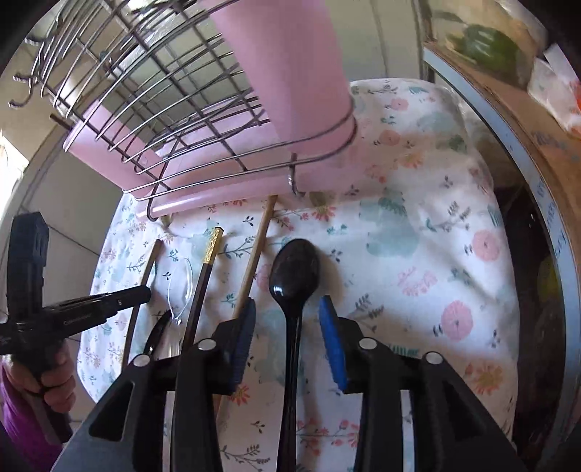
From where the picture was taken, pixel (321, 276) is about 15.2cm away.
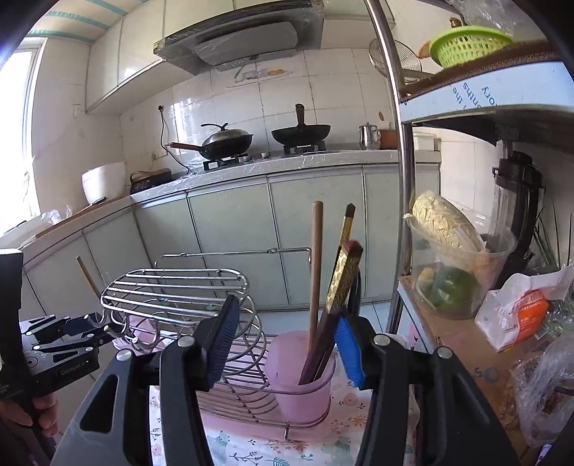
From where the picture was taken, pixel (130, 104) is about 115.2cm away.
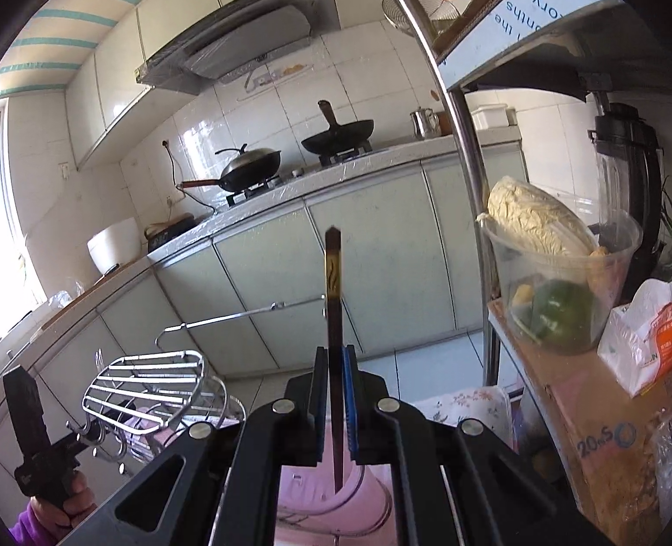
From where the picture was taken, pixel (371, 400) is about 8.2cm away.
